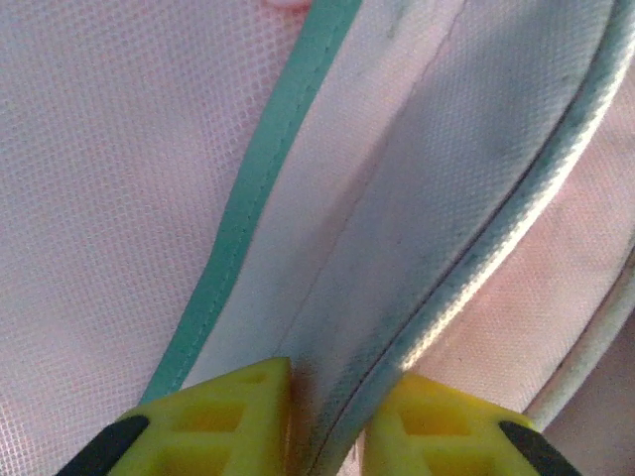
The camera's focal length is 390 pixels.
[request] Say the depth of the green strip at (x=260, y=189). Answer in cm. A rough figure will do. Spell it out.
[reply] nine centimetres
[request] Tell me how far into the scene the surface at (x=390, y=333) sits, measured from the camera. Answer in cm. A rough figure will do. Spell it out.
[reply] seven centimetres
[request] Along the viewing direction, how far away is the surface at (x=305, y=252), in cm? A rough figure will do. Spell it out.
[reply] nine centimetres
